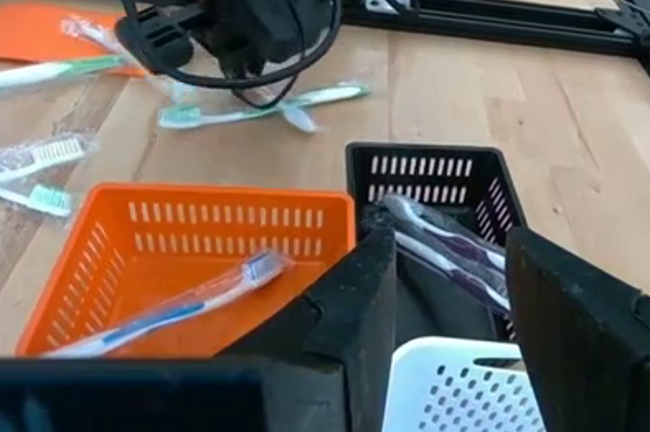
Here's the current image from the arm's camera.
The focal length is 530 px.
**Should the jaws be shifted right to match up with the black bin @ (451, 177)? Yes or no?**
Yes.

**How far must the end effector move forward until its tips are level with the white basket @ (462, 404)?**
0.091m.

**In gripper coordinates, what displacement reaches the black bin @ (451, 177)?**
Right 0.029m / down 0.094m / forward 0.264m.

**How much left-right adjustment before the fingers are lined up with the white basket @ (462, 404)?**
Right 0.019m.

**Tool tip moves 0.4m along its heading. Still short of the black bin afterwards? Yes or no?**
No.

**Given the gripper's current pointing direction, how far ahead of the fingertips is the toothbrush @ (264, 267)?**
0.185m.

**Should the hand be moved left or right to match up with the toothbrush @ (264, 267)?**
Left.

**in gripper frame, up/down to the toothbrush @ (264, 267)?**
Down 0.121m.

